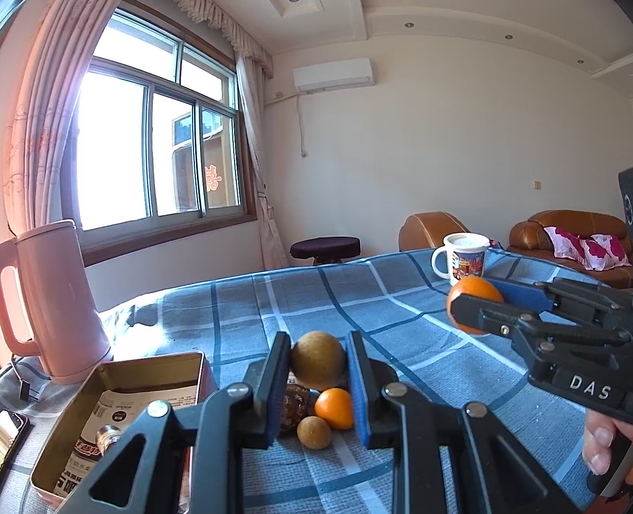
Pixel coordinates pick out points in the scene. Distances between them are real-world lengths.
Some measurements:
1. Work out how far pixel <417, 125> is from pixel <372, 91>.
55.2 cm.
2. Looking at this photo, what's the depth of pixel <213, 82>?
196.7 cm.
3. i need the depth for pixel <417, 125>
222.7 cm.
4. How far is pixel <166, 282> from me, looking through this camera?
133.1 cm.
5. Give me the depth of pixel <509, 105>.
193.4 cm.
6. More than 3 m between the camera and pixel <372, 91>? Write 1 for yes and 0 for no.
0
